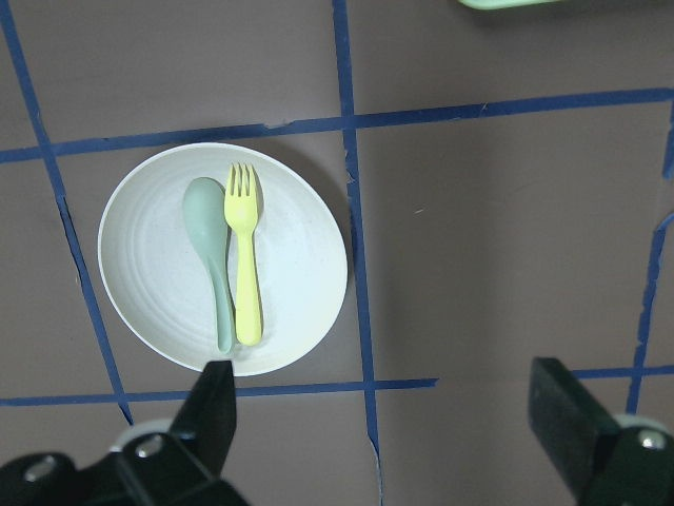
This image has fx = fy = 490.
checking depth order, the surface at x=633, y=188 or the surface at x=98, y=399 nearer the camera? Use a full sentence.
Comparing how far the surface at x=633, y=188 and the surface at x=98, y=399 are from the camera, the nearer is the surface at x=633, y=188.
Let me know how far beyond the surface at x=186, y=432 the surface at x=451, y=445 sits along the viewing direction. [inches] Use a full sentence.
The front-to-back separation from the surface at x=186, y=432 back to the surface at x=451, y=445 is 14.5 inches.
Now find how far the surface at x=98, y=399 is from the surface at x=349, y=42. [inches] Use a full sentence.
From the surface at x=349, y=42 to the surface at x=98, y=399 it is 15.7 inches.
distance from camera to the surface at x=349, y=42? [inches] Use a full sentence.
The distance between the lens and the surface at x=349, y=42 is 13.8 inches.
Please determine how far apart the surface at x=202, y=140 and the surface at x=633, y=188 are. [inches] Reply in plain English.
Straight-line distance, the surface at x=202, y=140 to the surface at x=633, y=188: 13.2 inches.
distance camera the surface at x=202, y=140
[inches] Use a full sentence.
The estimated depth of the surface at x=202, y=140 from the camera is 15.0 inches.
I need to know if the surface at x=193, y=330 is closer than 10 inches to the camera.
No
